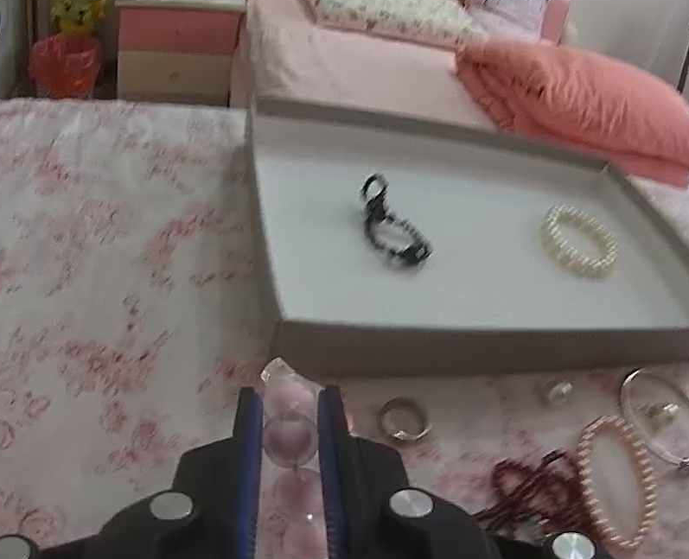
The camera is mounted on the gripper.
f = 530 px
Find the depth of the surface at <192, 195>.
[A] 61 inches
[B] 12 inches
[C] 21 inches
[D] 35 inches
-> [B] 12 inches
What is the Euclidean distance between the surface at <488, 451> and the surface at <258, 3>?
[A] 32 inches
[B] 113 inches
[C] 74 inches
[D] 49 inches
-> [C] 74 inches
The surface at <559, 3> is how far from the camera?
[A] 43 inches
[B] 85 inches
-> [B] 85 inches
How far into the scene is the surface at <258, 3>, counting from the camera?
[A] 68 inches
[B] 32 inches
-> [A] 68 inches
Estimate the distance from the camera to the surface at <184, 19>.
[A] 33 inches
[B] 66 inches
-> [B] 66 inches
For this image, determine the depth of the surface at <488, 451>.
[A] 3 inches
[B] 9 inches
[C] 5 inches
-> [B] 9 inches
Is the surface at <399, 306> or the surface at <414, 509> the nearer one?
[A] the surface at <399, 306>
[B] the surface at <414, 509>
-> [B] the surface at <414, 509>
